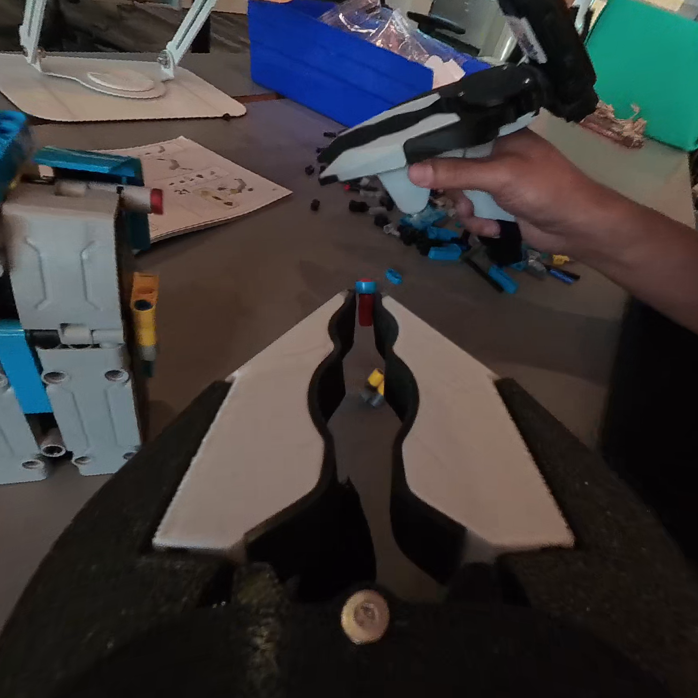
the spot at (589, 77) distance from lens = 26.6 cm
estimated depth of the spot at (175, 193) = 33.9 cm
the spot at (325, 137) camera distance = 52.1 cm
depth reading for the spot at (147, 427) = 19.5 cm
viewer distance to the spot at (385, 332) = 12.3 cm
the spot at (349, 52) distance from lens = 50.6 cm
